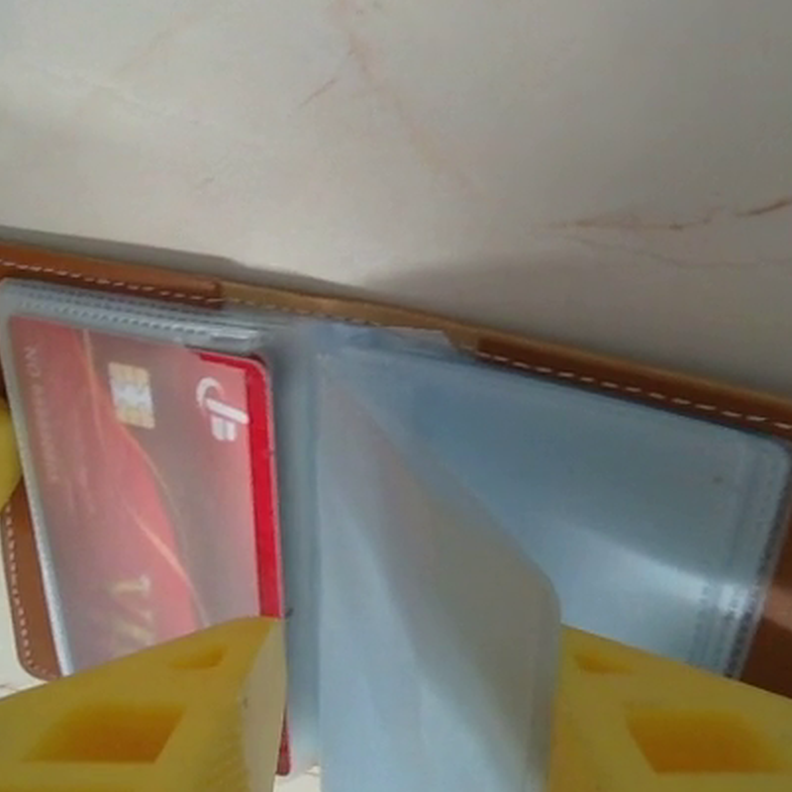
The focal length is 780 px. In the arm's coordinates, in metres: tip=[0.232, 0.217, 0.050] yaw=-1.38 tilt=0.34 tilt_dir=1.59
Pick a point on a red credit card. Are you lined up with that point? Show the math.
Red credit card: pixel (151, 490)
Spot straight below the gripper: (428, 593)
Gap right in the picture ≈ -0.056 m
Gap up in the picture ≈ -0.004 m
Picture right, in the arm's axes = (cos(yaw), sin(yaw)) = (cos(-1.38), sin(-1.38)) = (0.190, -0.982)
Picture up, in the arm's axes = (-sin(yaw), cos(yaw)) = (0.982, 0.190)
Move = gap right × picture right + gap up × picture up = -0.056 × (0.190, -0.982) + (-0.004) × (0.982, 0.190) = (-0.015, 0.054) m
Goal = tip + move = (0.232, 0.217) + (-0.015, 0.054) = (0.217, 0.271) m
Length of the move = √((-0.015)² + 0.054²) = 0.056 m
Lined up (within 0.02 m)? 0.056 ≥ 0.02, so no
